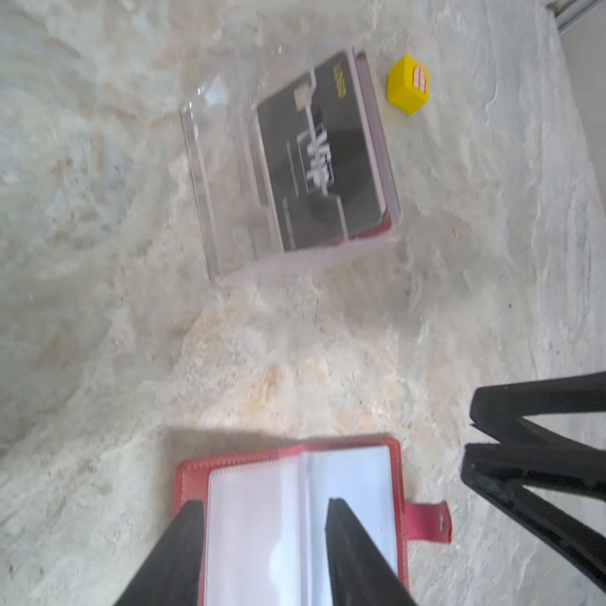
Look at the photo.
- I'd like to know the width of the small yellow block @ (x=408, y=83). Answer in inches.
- Approx. 1.5 in
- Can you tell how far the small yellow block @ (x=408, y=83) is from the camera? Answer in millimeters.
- Approx. 280 mm
